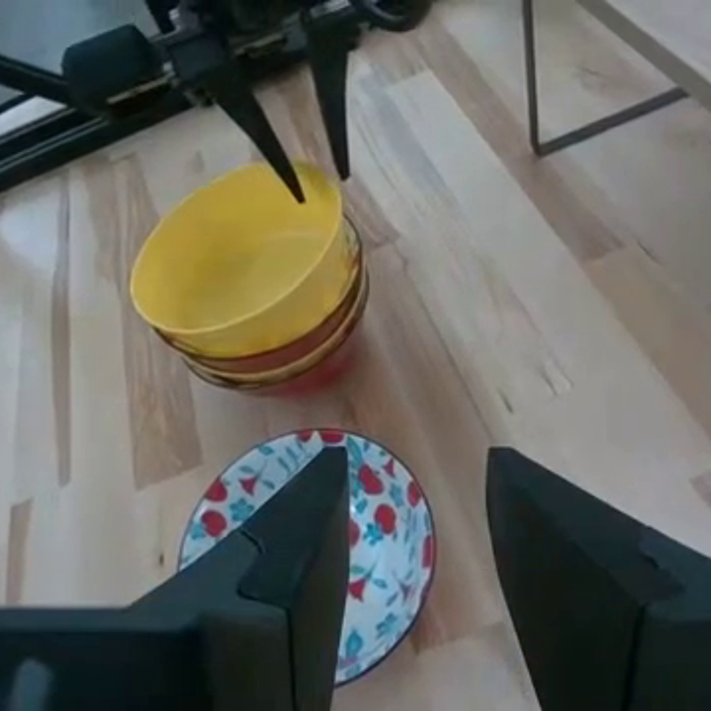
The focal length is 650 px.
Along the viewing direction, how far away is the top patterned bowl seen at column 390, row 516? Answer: The image puts the top patterned bowl seen at column 390, row 516 at a depth of 31 centimeters.
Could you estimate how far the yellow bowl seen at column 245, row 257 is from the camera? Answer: From the lens, the yellow bowl seen at column 245, row 257 is about 38 centimeters away.
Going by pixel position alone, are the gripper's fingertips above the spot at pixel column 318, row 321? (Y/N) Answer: N.
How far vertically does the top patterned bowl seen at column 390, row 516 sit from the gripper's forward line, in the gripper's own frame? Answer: In the gripper frame, the vertical correction needed to align with the top patterned bowl seen at column 390, row 516 is 12 centimeters down.
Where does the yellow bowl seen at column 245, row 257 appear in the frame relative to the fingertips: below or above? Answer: In the frame, the yellow bowl seen at column 245, row 257 is above the fingertips.
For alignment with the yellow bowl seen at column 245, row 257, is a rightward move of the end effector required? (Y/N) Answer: N
